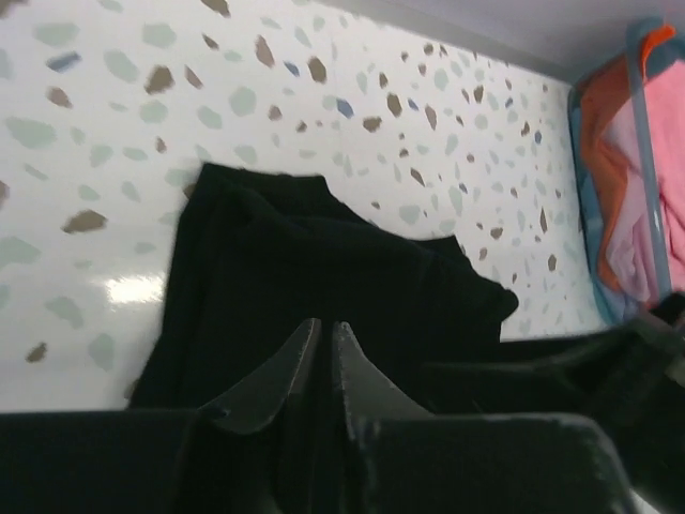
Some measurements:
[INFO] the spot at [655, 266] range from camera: 0.445 metres
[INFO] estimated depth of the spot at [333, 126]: 0.303 metres
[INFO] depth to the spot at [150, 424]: 0.033 metres
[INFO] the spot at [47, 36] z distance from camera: 0.213 metres
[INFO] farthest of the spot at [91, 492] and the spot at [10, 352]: the spot at [10, 352]
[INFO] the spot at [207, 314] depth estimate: 0.229 metres
